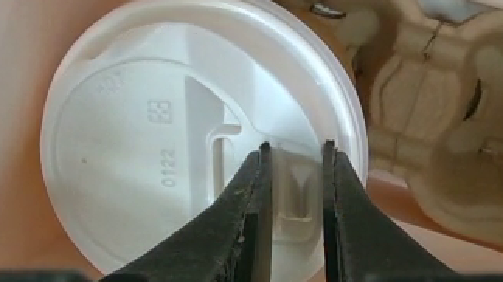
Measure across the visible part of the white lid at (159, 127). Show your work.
Physical span ≈ 8.2 cm
Opposite edges: (45, 110), (367, 158)
Span in the image = √((367 - 45)² + (158 - 110)²) = 326 px
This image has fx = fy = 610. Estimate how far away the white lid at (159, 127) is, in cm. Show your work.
Depth = focal length · physical span / span in the image = 610 · 8.2 / 326 = 15.3 cm
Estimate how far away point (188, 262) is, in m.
0.082
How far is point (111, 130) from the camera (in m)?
0.154
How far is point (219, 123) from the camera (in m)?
0.148
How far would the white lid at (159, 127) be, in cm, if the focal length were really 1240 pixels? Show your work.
Depth = focal length · physical span / span in the image = 1240 · 8.2 / 326 = 31.2 cm
